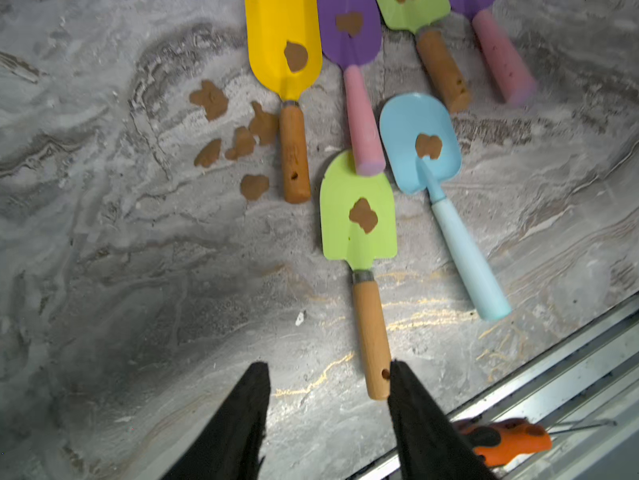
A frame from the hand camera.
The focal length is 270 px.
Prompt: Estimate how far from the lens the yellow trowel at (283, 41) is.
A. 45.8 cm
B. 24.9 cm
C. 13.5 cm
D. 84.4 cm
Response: B

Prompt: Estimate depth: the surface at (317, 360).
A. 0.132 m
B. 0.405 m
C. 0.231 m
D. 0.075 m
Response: C

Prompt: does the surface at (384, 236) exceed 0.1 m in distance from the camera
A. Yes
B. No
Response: A

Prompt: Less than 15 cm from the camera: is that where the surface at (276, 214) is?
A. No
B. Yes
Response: A

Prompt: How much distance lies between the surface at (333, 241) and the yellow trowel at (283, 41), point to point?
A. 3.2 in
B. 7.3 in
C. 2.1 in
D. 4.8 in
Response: B

